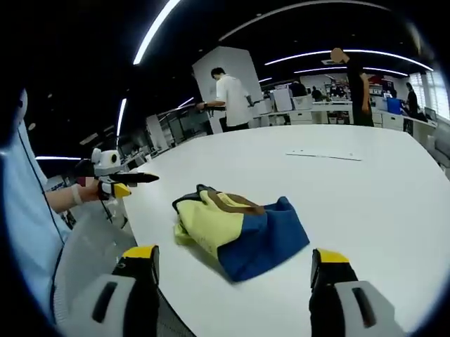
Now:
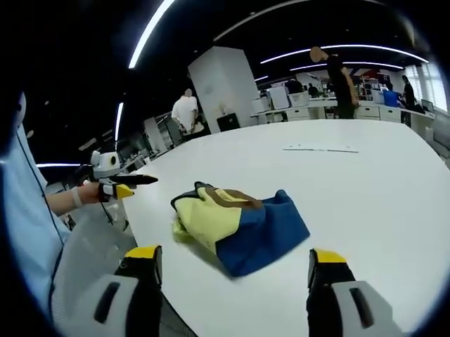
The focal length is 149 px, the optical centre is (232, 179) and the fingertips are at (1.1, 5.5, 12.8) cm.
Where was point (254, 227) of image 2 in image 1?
[256, 234]
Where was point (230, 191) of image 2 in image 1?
[232, 196]
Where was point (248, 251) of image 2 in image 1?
[249, 257]
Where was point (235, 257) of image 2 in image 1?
[236, 262]
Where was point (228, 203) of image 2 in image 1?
[230, 209]
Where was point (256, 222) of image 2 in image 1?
[258, 229]
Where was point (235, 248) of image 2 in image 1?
[236, 253]
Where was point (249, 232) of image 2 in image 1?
[251, 238]
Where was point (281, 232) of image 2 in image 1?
[282, 238]
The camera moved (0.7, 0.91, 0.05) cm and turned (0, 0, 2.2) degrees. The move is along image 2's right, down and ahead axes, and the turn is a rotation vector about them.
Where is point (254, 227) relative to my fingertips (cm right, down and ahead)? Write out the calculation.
In image 1: (256, 234)
Lens distortion: small
With the camera's turn undone = (256, 234) rotated by (0, 0, -2.2) degrees = (258, 233)
Disparity in y = 233 - 227 = 6 px, too small to triangulate
Depth by eye ≈ 21.9 cm
Right of the camera ≈ 3.4 cm
Down from the camera ≈ 7.5 cm
Offset = (right, down, depth) - fingertips = (3.4, 7.5, 21.9) - (1.1, 5.5, 12.8) = (2.3, 2.0, 9.1) cm
Between the fingers? no
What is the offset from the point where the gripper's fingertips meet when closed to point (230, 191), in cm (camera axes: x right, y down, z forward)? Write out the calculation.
In image 1: (232, 196)
Lens distortion: small
With the camera's turn undone = (232, 196) rotated by (0, 0, -2.2) degrees = (233, 196)
Disparity in y = 196 - 191 = 5 px, too small to triangulate
Depth by eye ≈ 31.3 cm
Right of the camera = (x - centre x) * depth / focal length = (230 - 232) * 31.3 / 149 = -0.4 cm
Down from the camera = (y - centre y) * depth / focal length = (191 - 179) * 31.3 / 149 = 2.5 cm
Offset = (right, down, depth) - fingertips = (-0.4, 2.5, 31.3) - (1.1, 5.5, 12.8) = (-1.5, -3.0, 18.5) cm
Between the fingers? no
